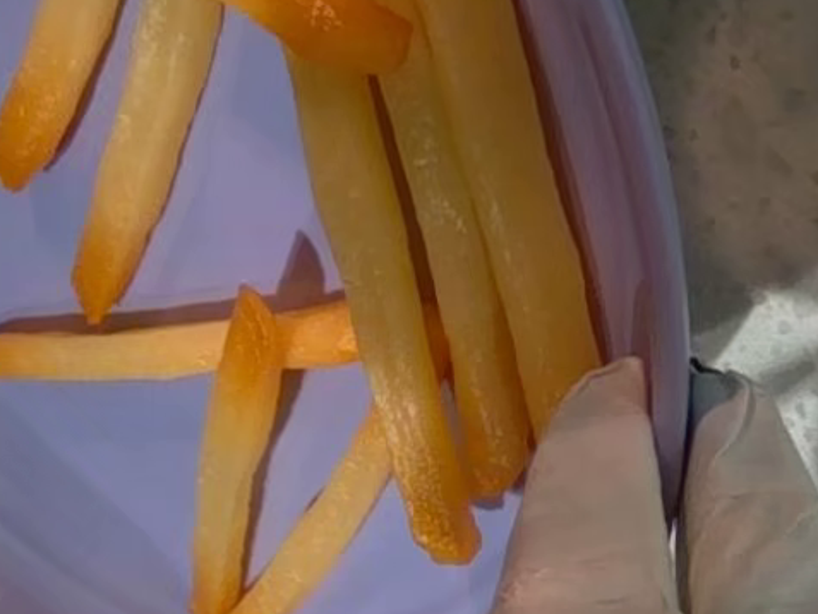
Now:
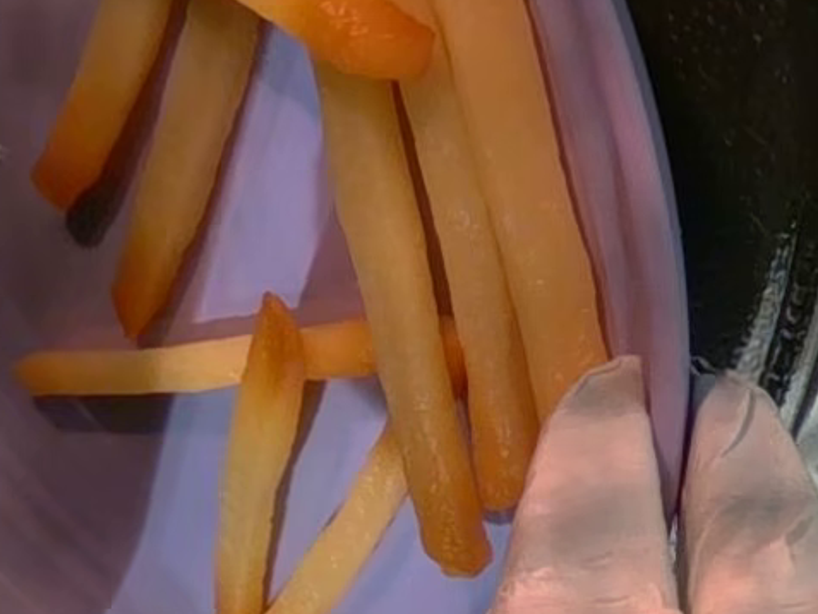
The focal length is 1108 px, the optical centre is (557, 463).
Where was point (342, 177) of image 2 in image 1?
moved
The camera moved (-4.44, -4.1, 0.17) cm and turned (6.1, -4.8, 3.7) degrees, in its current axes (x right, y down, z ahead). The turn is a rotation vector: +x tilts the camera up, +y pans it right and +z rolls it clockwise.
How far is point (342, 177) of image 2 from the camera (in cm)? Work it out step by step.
Same point in image 1: it moved, so can't triangulate
Depth by eye ≈ 13.5 cm
